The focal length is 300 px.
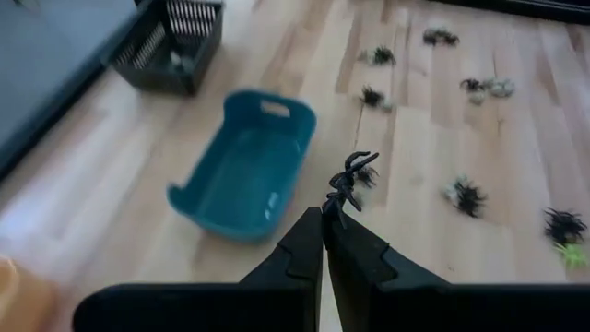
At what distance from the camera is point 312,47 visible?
0.456 metres

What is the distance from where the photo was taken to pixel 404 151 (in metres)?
0.356

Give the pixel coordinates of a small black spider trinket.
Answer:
(348, 180)

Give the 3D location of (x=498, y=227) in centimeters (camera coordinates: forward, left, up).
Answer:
(30.8, -20.9, -6.1)

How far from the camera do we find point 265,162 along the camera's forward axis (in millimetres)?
339

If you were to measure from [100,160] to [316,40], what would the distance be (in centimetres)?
34.4

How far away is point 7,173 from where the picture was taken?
1.056 ft

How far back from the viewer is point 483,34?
1.594ft

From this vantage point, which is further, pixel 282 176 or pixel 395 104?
pixel 395 104

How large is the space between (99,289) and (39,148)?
0.643ft

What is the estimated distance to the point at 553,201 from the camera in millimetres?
326

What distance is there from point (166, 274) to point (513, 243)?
0.342 meters

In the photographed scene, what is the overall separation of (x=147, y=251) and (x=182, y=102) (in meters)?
0.195

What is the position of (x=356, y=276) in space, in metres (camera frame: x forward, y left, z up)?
(0.070, -0.014, -0.025)

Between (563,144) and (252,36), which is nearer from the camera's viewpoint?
(563,144)

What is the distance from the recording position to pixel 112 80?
0.405 metres

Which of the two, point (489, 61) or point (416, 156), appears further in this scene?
point (489, 61)

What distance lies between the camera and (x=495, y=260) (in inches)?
11.41
